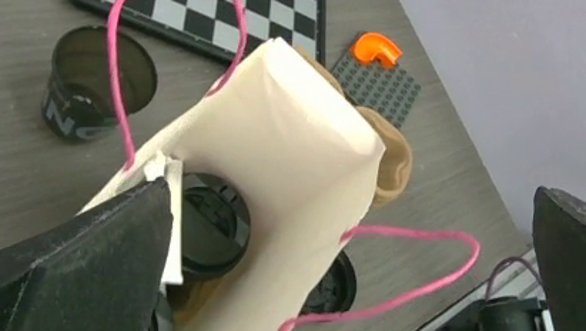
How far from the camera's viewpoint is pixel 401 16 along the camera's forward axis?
981 mm

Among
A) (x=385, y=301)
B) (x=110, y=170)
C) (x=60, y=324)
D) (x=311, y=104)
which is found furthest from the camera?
(x=385, y=301)

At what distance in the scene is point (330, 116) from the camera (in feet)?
1.417

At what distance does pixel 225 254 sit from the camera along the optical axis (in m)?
0.502

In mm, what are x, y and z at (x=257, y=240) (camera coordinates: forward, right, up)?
(532, -28, -62)

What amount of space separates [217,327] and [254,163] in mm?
125

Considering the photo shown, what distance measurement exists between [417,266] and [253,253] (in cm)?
32.1

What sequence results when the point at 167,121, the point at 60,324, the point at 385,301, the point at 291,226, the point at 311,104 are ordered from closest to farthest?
the point at 60,324
the point at 311,104
the point at 291,226
the point at 167,121
the point at 385,301

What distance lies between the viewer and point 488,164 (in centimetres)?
98.3

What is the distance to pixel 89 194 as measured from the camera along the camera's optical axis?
59.2cm

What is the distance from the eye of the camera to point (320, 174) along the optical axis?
0.462m

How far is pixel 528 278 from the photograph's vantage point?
894 mm

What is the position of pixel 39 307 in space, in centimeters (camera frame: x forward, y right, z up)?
(9.3, -3.6, -2.0)

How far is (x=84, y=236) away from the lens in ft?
0.359

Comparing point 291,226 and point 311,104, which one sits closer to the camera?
point 311,104

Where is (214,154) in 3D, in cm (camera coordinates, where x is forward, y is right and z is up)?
(50.1, -6.1, 0.9)

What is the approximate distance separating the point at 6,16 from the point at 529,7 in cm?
68.6

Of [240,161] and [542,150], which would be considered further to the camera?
[542,150]

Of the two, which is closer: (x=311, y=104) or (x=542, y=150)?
(x=311, y=104)

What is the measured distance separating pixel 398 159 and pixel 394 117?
14.1 cm

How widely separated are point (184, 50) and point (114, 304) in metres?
0.621

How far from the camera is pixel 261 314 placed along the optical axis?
0.380 m

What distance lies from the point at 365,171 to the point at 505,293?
0.527 m
